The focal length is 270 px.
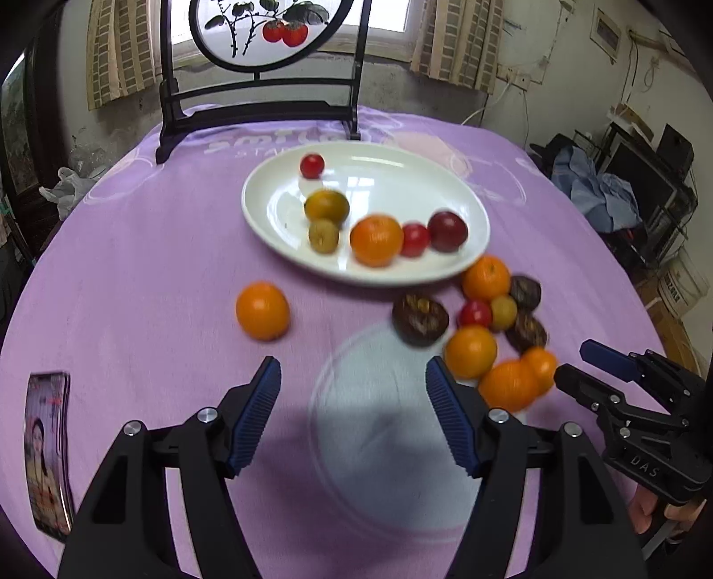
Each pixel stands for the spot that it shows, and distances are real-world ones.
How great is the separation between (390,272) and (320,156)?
0.173 metres

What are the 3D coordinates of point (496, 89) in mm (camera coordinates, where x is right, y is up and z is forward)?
(626, 888, 821)

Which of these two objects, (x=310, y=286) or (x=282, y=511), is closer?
(x=282, y=511)

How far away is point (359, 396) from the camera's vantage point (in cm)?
17.0

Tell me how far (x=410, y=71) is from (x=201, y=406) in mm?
1189

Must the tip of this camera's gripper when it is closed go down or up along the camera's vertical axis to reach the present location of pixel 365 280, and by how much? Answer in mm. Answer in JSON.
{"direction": "up", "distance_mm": 43}

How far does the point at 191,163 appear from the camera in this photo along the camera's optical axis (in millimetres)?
329

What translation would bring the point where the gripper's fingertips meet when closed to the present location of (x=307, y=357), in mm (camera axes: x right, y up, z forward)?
(-31, -9, 52)

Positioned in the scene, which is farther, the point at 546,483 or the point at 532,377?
the point at 532,377

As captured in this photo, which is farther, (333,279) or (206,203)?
(206,203)

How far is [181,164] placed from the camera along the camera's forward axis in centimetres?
33.0

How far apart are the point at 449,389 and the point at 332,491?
101 mm

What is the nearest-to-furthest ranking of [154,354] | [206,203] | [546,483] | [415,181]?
[546,483] < [154,354] < [206,203] < [415,181]

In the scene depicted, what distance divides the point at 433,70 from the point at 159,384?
101.4 centimetres

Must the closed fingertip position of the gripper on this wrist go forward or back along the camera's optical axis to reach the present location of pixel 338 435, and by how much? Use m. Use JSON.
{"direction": "forward", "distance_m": 0.022}

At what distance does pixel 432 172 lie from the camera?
0.324 m

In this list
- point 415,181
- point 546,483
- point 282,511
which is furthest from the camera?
point 415,181

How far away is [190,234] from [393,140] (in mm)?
362

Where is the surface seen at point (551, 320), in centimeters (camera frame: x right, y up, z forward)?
(20.3, -2.8, 22.5)

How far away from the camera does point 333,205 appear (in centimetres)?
23.1

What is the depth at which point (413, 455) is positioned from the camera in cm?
14.7

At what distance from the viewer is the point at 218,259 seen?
0.226 meters

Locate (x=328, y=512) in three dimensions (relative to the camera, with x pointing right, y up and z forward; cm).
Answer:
(-1.4, -12.7, 12.1)

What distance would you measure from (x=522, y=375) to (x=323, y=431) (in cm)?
13.2

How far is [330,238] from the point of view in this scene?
0.221 m

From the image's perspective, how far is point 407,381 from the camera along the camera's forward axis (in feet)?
0.590

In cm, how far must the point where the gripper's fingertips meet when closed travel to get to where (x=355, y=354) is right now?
5.8
